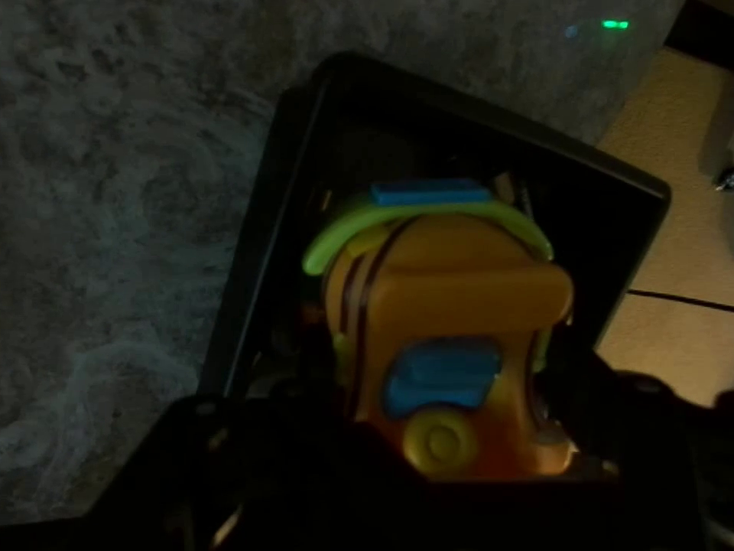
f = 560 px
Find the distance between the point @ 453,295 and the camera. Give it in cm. 13.8
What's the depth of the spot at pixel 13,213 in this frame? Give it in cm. 15.3
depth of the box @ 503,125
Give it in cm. 17.2
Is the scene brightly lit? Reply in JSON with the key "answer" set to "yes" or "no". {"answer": "no"}
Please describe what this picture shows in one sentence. In dim light, a chunky orange plastic toy with blue, green and yellow parts sits in a black tray on a grey mottled surface, with dark gripper parts along the bottom edge.
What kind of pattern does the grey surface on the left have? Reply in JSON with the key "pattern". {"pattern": "mottled and swirly, like marble"}
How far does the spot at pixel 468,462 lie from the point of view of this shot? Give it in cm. 14.5
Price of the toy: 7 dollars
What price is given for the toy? The toy's price is 7 dollars.
